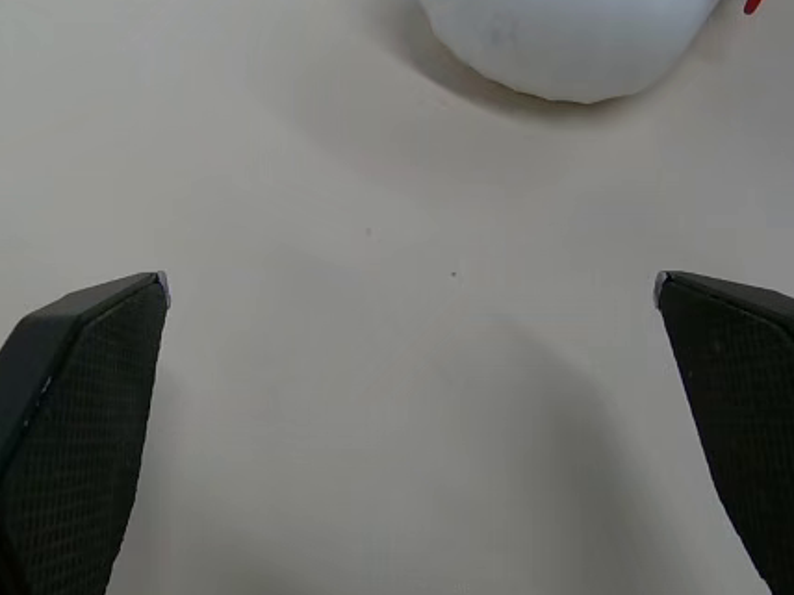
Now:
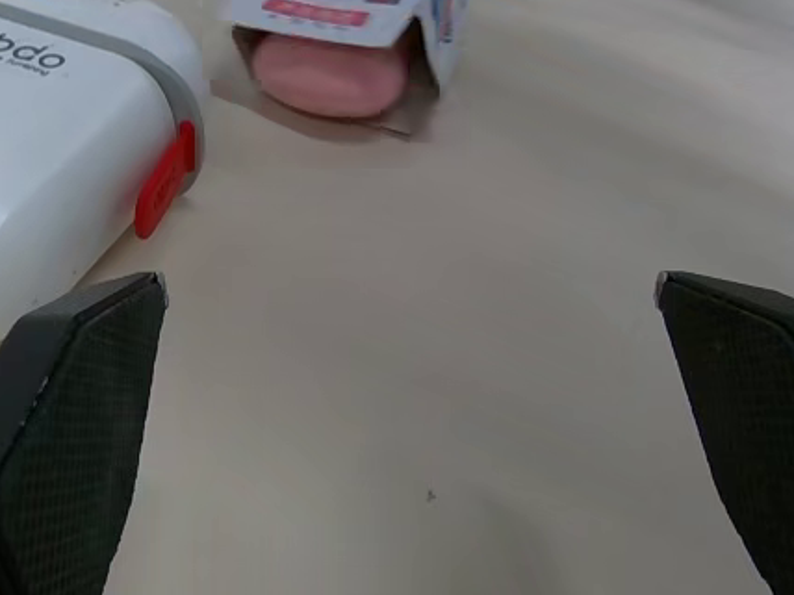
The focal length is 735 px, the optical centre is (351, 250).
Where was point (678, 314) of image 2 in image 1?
on the gripper
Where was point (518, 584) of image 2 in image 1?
out of view
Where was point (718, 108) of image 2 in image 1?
out of view
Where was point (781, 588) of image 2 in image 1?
on the gripper
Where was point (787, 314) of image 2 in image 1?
on the gripper
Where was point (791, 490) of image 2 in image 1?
on the gripper
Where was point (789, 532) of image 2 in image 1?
on the gripper
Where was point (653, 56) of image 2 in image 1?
out of view
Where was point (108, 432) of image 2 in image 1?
on the gripper
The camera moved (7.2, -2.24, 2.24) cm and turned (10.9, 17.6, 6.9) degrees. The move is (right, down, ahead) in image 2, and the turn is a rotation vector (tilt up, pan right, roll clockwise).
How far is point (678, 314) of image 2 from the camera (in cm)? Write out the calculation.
In image 1: it moves with the camera, so can't triangulate
Estimated depth ≈ 9.8 cm
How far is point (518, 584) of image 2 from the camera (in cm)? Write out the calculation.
In image 1: out of view, so can't triangulate
Estimated depth ≈ 11.9 cm
